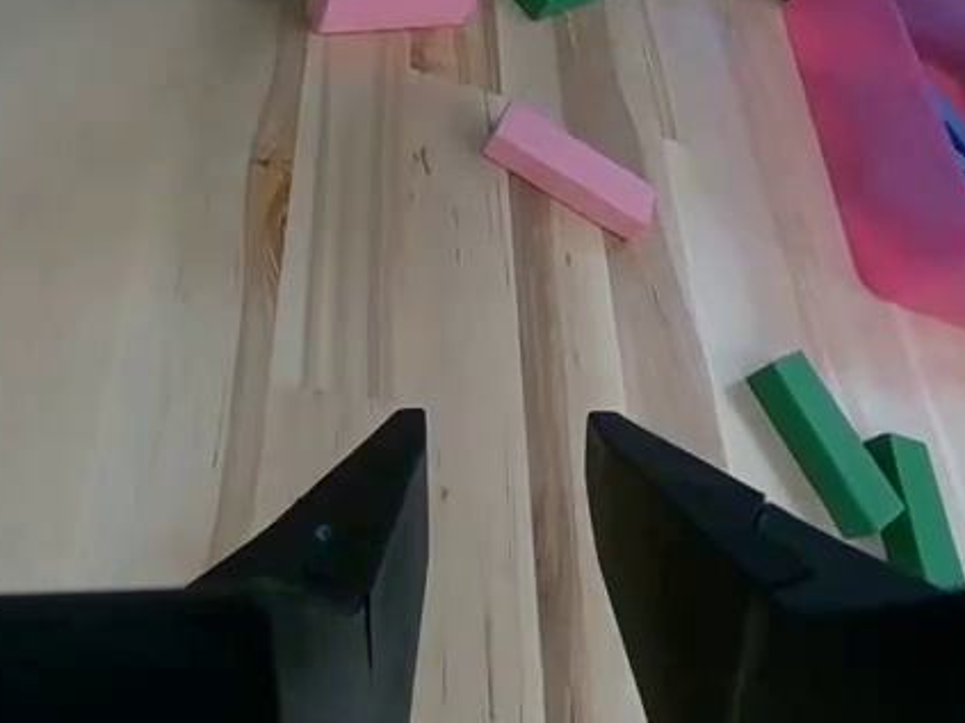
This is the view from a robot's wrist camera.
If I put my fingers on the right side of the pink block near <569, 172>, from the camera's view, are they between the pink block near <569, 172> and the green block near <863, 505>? yes
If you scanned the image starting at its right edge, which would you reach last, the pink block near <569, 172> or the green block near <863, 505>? the pink block
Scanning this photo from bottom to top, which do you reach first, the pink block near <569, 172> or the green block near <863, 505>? the green block
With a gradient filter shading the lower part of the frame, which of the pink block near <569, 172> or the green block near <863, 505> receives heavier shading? the green block
